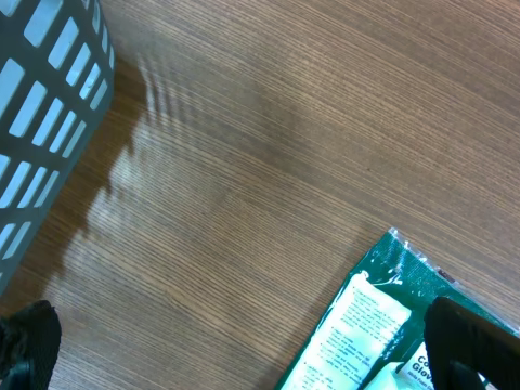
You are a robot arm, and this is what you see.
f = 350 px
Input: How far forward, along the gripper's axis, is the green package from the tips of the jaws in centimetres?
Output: 11.7 centimetres more.
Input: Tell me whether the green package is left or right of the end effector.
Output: Right, I think.
